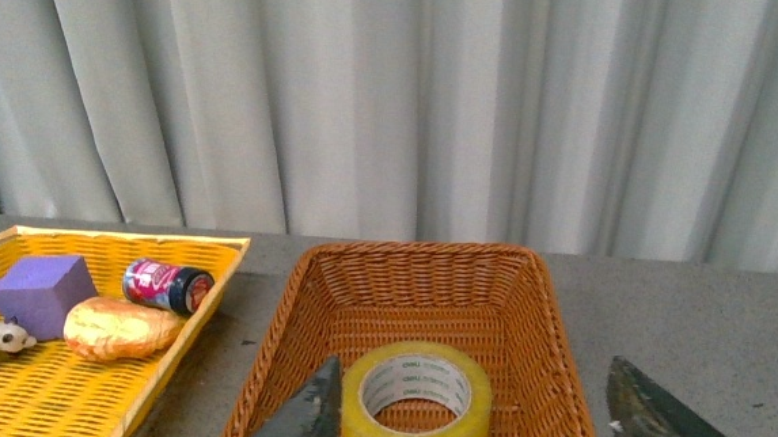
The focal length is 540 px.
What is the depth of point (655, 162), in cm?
65.0
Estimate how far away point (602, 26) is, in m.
0.559
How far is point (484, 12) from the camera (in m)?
0.561
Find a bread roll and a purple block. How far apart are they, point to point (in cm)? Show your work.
Bread roll: pixel (103, 329), depth ≈ 46.0 cm
Purple block: pixel (37, 292), depth ≈ 48.8 cm
Gap in the image plane ≈ 8.3 cm
Depth gap = 48.8 − 46.0 = 2.8 cm
Straight-line distance = √(gap in the image plane² + depth gap²) = √(8.3² + 2.8²) = 8.8 cm
